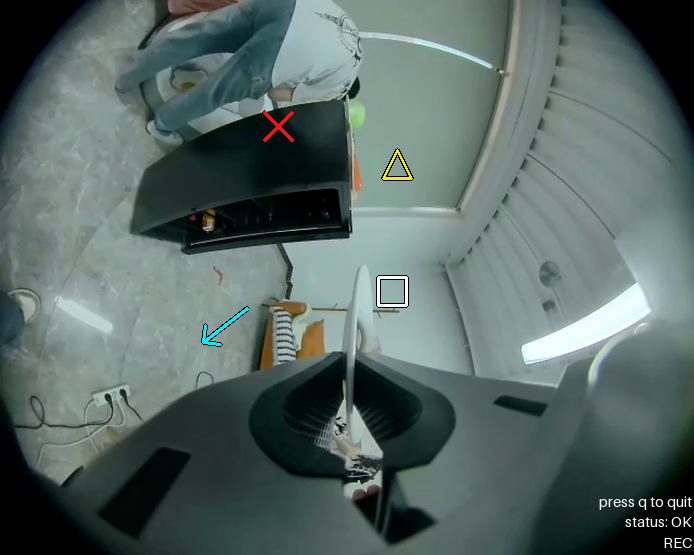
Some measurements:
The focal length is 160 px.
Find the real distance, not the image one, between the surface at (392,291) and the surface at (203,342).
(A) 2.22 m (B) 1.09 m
A

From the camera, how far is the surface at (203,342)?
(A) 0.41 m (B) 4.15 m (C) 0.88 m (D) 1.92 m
C

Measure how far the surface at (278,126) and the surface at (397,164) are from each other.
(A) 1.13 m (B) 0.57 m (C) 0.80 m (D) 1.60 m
D

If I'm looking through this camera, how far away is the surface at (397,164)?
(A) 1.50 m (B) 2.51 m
A

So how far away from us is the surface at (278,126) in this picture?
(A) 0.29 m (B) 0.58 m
A

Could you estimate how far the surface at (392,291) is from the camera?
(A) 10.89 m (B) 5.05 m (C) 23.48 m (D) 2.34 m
D

